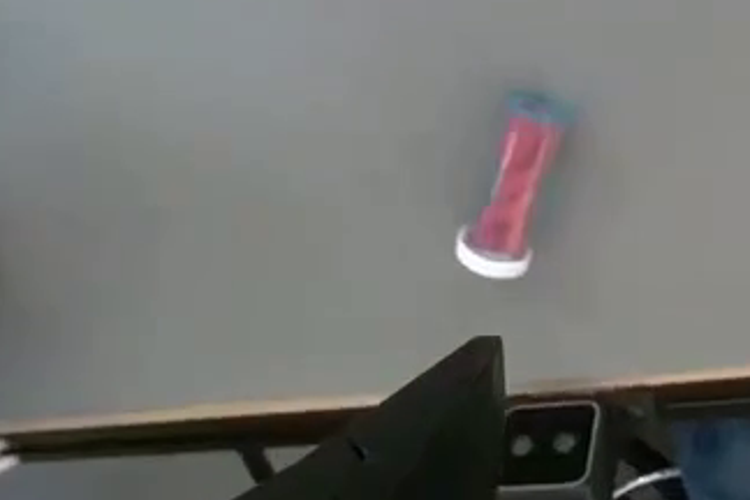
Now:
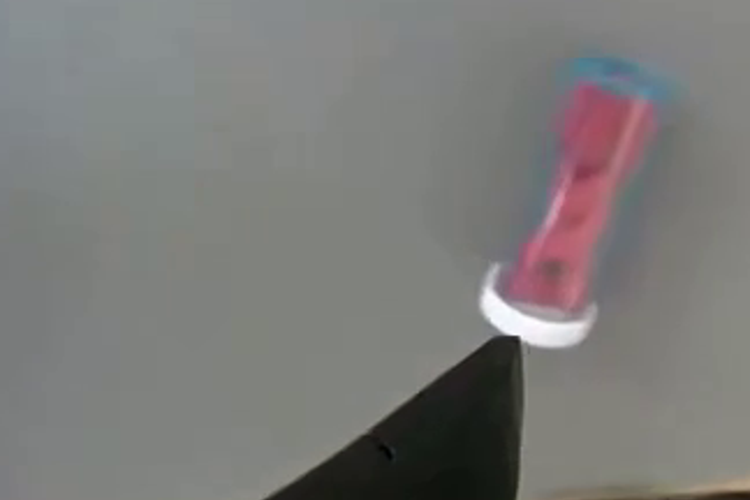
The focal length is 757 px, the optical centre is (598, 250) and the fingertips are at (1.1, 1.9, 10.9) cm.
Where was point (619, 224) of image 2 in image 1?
[544, 197]
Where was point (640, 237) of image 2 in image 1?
[560, 206]
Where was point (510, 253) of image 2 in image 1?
[471, 214]
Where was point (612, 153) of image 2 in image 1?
[535, 155]
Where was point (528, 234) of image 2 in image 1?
[482, 204]
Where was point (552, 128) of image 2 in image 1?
[496, 137]
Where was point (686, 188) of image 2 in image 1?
[588, 175]
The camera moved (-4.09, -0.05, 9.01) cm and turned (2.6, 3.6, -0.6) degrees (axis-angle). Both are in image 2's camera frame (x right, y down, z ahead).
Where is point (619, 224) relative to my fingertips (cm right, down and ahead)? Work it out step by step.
In image 1: (544, 197)
Lens distortion: small
Without the rotation = (544, 197) rotated by (-2.6, -3.6, 0.6) degrees = (496, 230)
Parallax in x = 496 - 619 = -123 px
Pixels from centre = 496 - 598 = -102 px
Depth = (focal length × move right - pixels from centre × move ahead) / parallax = (757 × (-4.09) - (-102) × 9.01) / (-123) = (-3096.13 - (-919.02)) / (-123) = -2177.11 / (-123) = 17.7 cm
Right of the camera = (x - centre x) × depth / focal length = (619 - 598) × 17.7 / 757 = 0.5 cm
Down from the camera = (y - centre y) × depth / focal length = (224 - 250) × 17.7 / 757 = -0.6 cm
Offset = (right, down, depth) - fingertips = (0.5, -0.6, 17.7) - (1.1, 1.9, 10.9) = (-0.6, -2.5, 6.8) cm
If I closed now, would that point be between the fingertips? no
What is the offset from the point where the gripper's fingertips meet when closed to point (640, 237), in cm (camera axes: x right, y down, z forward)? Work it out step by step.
In image 1: (560, 206)
Lens distortion: small
Without the rotation = (560, 206) rotated by (-2.6, -3.6, 0.6) degrees = (512, 240)
Parallax in x = 512 - 640 = -128 px
Pixels from centre = 512 - 598 = -86 px
Depth = (focal length × move right - pixels from centre × move ahead) / parallax = (757 × (-4.09) - (-86) × 9.01) / (-128) = (-3096.13 - (-774.86)) / (-128) = -2321.27 / (-128) = 18.1 cm
Right of the camera = (x - centre x) × depth / focal length = (640 - 598) × 18.1 / 757 = 1.0 cm
Down from the camera = (y - centre y) × depth / focal length = (237 - 250) × 18.1 / 757 = -0.3 cm
Offset = (right, down, depth) - fingertips = (1.0, -0.3, 18.1) - (1.1, 1.9, 10.9) = (-0.1, -2.2, 7.2) cm
If I closed now, would that point be between the fingertips? no
